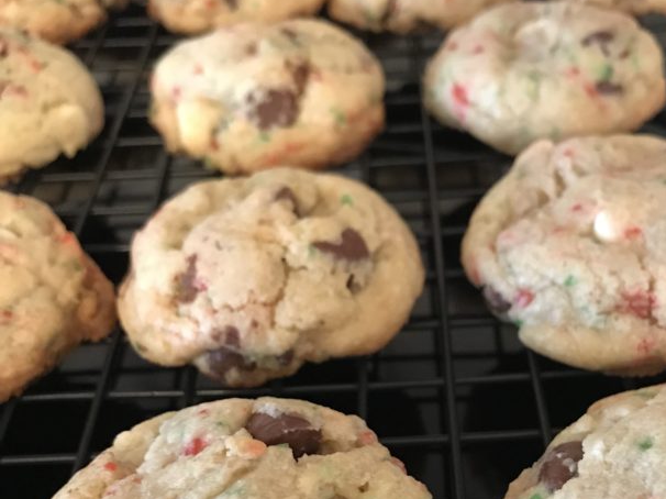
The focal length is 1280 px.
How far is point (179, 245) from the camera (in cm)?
21.0
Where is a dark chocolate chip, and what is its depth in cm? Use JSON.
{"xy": [286, 432], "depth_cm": 17.8}
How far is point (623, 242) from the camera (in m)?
0.207
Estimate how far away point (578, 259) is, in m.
0.205
